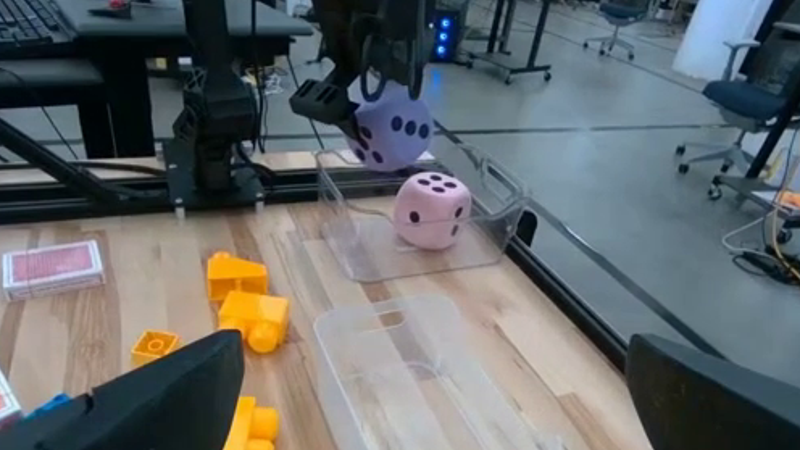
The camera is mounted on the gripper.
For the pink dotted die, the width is 10.0 centimetres.
